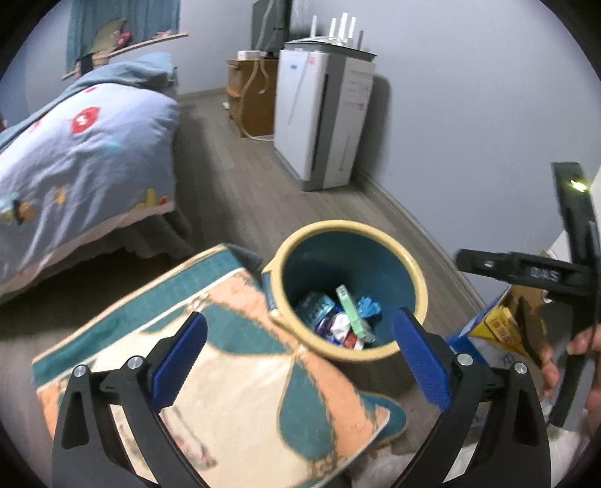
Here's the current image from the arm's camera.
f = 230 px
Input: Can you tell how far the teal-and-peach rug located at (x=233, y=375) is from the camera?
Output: about 262 mm
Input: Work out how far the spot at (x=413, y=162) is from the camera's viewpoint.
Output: about 702 mm
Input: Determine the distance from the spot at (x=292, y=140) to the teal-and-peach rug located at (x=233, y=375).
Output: about 886 mm
